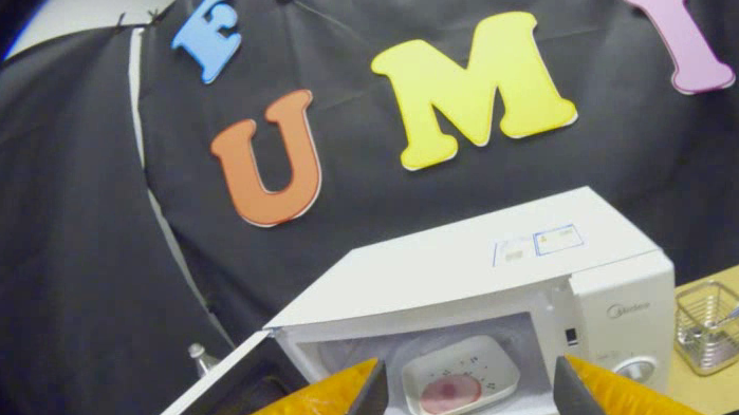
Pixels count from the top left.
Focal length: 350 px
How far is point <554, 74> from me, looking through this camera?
0.538 metres
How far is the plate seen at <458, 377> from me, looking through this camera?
0.393 metres
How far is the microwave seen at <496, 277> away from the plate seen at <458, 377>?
0.226 metres
